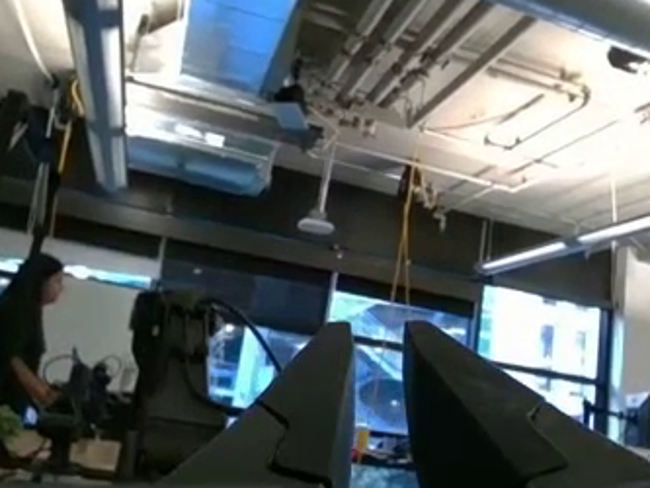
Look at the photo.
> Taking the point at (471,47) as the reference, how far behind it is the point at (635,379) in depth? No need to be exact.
1.6m
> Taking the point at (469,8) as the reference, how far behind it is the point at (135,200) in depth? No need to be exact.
1.8m
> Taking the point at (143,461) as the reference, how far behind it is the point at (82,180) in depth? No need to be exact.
4.1m
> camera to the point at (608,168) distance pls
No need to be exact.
4.0m
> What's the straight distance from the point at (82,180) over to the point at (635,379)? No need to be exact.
4.3m
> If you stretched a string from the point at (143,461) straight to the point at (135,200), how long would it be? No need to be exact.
4.4m
